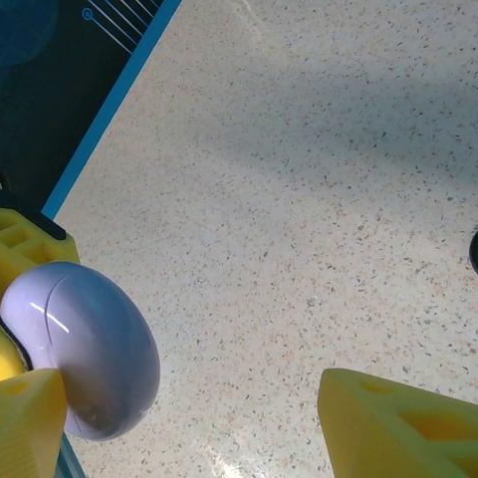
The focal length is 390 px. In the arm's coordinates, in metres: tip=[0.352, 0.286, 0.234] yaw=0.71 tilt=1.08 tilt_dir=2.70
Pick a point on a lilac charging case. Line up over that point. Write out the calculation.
Lilac charging case: at (81, 349)
Spot straight below the gripper: (403, 422)
Offset right in the picture ~ -0.016 m
Offset up in the picture ~ 0.007 m
Picture right, in the arm's axes = (cos(yaw), sin(yaw)) = (cos(0.71), sin(0.71)) = (0.758, 0.652)
Picture up, in the arm's axes = (-sin(yaw), cos(yaw)) = (-0.652, 0.758)
Move = offset right * picture right + offset up * picture up = -0.016 * (0.758, 0.652) + 0.007 * (-0.652, 0.758) = (-0.017, -0.005) m
Goal = tip + move = (0.352, 0.286) + (-0.017, -0.005) = (0.335, 0.281) m
Distance to move = sqrt((-0.017)**2 + (-0.005)**2) = 0.018 m
Lined up before moving (within 0.02 m)? 0.018 < 0.02, so yes
